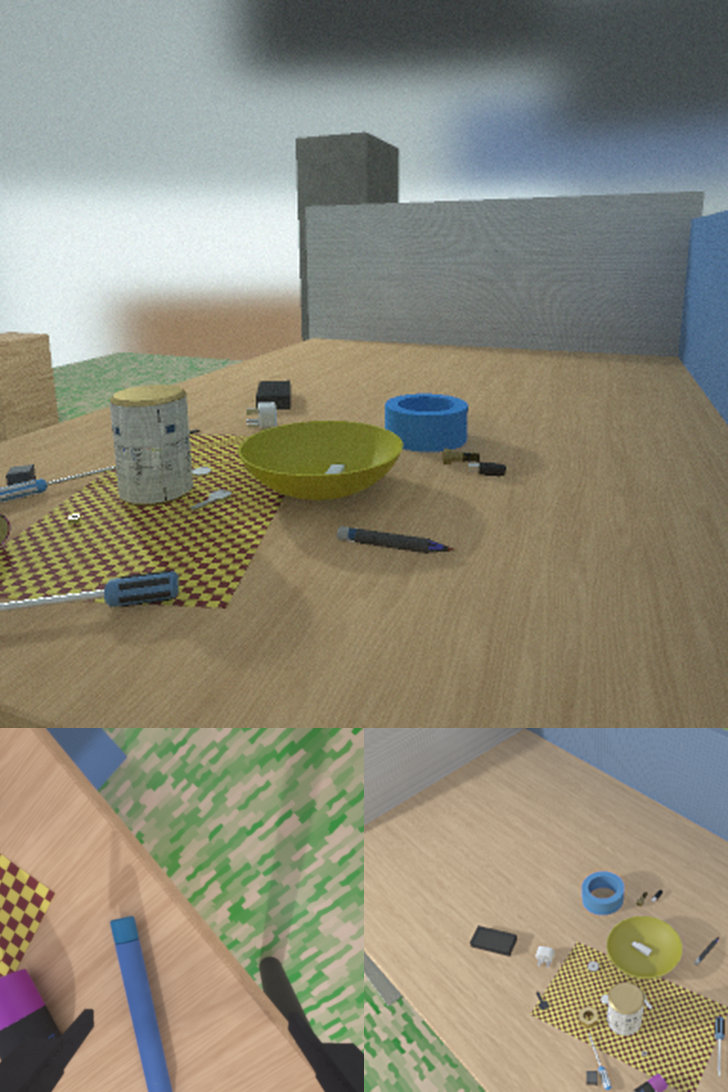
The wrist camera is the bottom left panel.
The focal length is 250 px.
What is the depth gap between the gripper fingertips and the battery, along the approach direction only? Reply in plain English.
0.9 cm ahead.
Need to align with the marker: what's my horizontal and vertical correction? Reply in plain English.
Adjust 2.9 cm left and 0.0 cm up.
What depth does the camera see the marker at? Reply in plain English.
15.0 cm from the camera.
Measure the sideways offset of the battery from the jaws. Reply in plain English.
Looks like 10.7 cm left.
